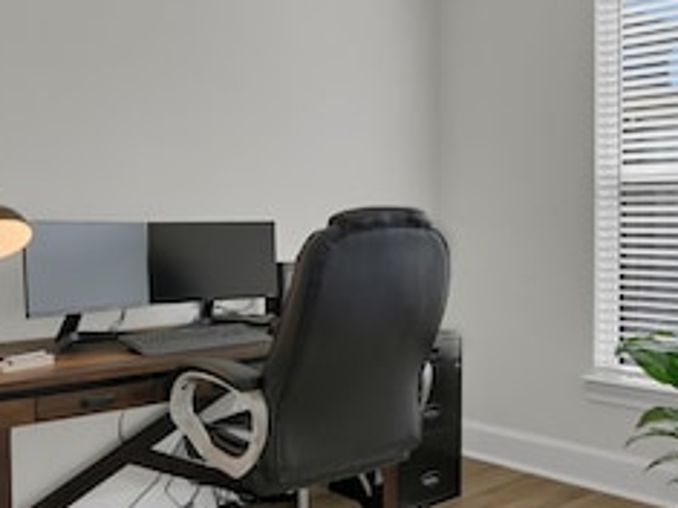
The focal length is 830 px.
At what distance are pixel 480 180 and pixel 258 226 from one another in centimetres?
131

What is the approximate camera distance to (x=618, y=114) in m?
3.47

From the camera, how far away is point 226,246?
124 inches

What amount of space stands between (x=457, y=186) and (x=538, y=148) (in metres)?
0.52

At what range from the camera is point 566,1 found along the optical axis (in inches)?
142

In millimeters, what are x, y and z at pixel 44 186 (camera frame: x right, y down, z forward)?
(-979, -232, 2985)

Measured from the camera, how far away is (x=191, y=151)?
3.36m

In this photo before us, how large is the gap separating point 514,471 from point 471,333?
0.71m

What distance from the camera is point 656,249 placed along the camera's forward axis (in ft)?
11.0

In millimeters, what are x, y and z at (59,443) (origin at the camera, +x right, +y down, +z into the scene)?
(-934, 646, 3003)

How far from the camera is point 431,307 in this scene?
221cm

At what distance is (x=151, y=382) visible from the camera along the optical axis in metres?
2.42

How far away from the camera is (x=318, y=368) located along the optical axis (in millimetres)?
2074

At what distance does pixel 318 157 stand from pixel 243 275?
2.68 ft

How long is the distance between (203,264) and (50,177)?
1.92 feet

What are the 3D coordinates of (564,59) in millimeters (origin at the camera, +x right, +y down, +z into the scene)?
(1028, -879, 3648)

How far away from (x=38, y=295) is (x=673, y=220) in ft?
7.81

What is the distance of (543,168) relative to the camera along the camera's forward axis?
3744 millimetres
